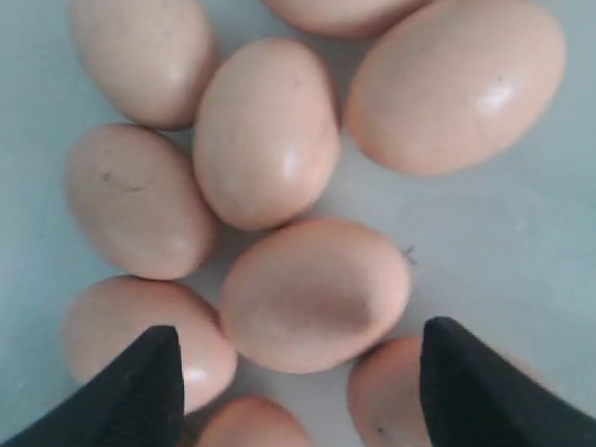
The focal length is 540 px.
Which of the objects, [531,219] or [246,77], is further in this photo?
[531,219]

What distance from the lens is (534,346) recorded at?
0.173m

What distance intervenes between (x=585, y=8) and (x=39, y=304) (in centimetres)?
22.0

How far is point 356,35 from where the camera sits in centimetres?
15.4

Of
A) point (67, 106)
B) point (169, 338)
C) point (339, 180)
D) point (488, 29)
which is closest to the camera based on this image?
point (169, 338)

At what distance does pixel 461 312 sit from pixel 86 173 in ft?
0.410

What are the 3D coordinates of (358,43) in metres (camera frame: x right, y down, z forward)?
(0.020, -0.058, 0.175)

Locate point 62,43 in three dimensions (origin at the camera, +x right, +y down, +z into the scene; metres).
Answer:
(-0.092, -0.071, 0.212)

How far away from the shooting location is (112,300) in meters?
0.162

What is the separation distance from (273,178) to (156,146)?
0.038 meters

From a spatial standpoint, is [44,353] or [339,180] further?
[44,353]

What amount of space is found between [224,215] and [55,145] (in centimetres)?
9.9

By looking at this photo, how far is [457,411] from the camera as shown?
99mm

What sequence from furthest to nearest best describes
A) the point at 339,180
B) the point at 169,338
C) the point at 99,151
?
the point at 339,180, the point at 99,151, the point at 169,338

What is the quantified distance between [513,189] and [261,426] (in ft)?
0.346

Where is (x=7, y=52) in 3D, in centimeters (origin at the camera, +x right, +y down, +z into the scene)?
(-11.7, -6.9, 21.9)

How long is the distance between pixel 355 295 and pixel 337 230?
0.73 inches

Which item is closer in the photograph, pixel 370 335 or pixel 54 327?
pixel 370 335

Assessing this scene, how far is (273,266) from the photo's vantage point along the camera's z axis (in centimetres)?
14.9

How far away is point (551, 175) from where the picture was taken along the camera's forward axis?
170 millimetres

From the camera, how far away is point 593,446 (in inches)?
2.77

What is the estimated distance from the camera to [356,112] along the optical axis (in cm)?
14.4

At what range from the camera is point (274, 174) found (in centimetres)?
14.6
